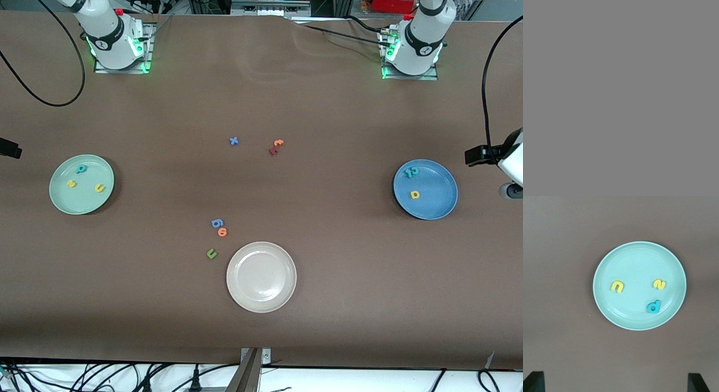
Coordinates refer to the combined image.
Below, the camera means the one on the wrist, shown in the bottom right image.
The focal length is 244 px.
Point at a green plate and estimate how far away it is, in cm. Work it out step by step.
Position in the image: (611, 308)
Endpoints: (593, 285), (686, 285)
Span in the image = 686 - 593 = 93 px
Physical span ≈ 19.9 cm
Depth = focal length × physical span / span in the image = 244 × 19.9 / 93 = 52.2 cm
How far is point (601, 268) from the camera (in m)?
0.506
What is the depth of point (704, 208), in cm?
49.6
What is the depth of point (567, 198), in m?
0.480
